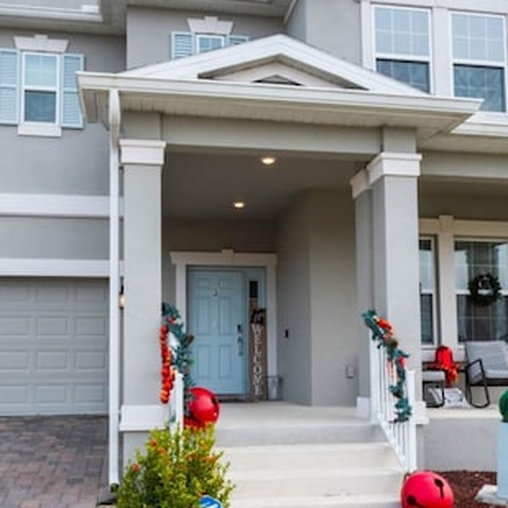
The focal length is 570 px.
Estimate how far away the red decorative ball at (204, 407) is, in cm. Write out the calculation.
Opposite edges: (200, 386), (200, 427)
Actual size ≈ 33.7 cm
Apparent size = 427 − 386 = 41 px
Distance from the camera = focal length × actual size / apparent size = 570 × 33.7 / 41 = 468.5 cm
